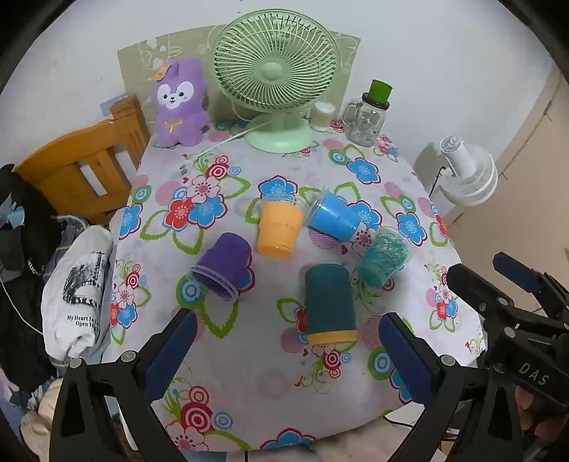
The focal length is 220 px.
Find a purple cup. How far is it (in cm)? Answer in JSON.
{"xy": [222, 265], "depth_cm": 26.8}
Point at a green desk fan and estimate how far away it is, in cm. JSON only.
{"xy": [275, 78], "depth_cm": 26.9}
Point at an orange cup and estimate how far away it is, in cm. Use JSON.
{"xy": [279, 227], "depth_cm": 30.8}
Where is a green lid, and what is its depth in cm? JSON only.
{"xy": [380, 92], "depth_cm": 38.4}
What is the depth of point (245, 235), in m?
0.362
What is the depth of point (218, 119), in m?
0.512
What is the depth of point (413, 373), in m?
0.070
